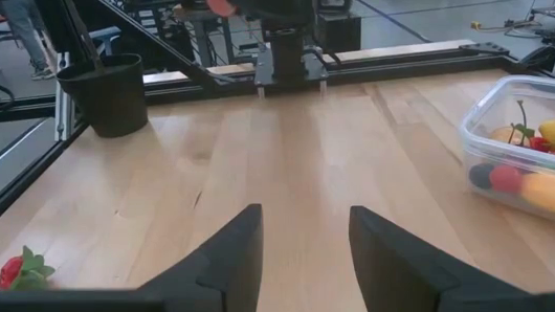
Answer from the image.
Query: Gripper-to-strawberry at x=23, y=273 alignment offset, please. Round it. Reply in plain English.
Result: The move is 22 cm left and 12 cm down.
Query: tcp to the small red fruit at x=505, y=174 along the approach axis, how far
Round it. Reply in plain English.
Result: I'd say 17 cm.
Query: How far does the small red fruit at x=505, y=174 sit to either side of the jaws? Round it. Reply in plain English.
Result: Roughly 19 cm right for the small red fruit at x=505, y=174.
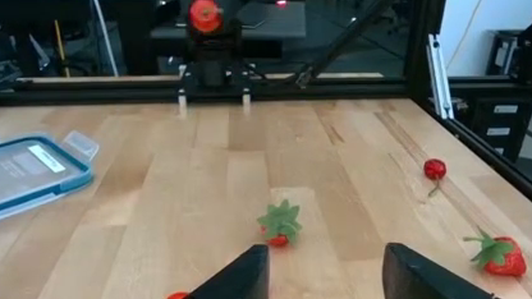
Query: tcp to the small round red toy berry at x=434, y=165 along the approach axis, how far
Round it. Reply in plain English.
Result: I'd say 37 cm.
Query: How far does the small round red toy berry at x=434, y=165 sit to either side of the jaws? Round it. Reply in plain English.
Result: Roughly 16 cm right for the small round red toy berry at x=434, y=165.
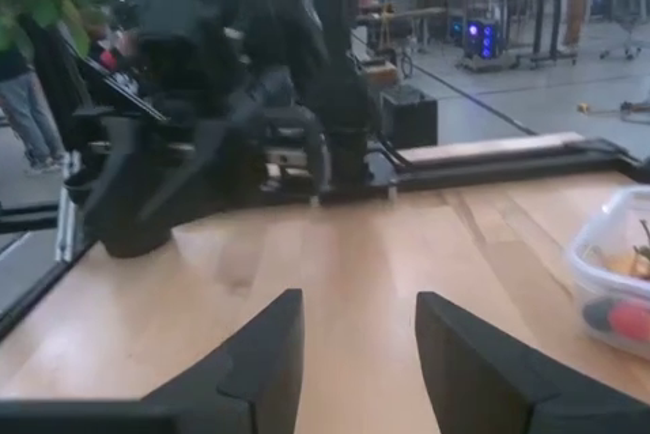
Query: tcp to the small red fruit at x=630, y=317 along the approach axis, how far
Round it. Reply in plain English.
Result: I'd say 16 cm.
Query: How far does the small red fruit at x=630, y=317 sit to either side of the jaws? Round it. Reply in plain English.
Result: Roughly 20 cm right for the small red fruit at x=630, y=317.
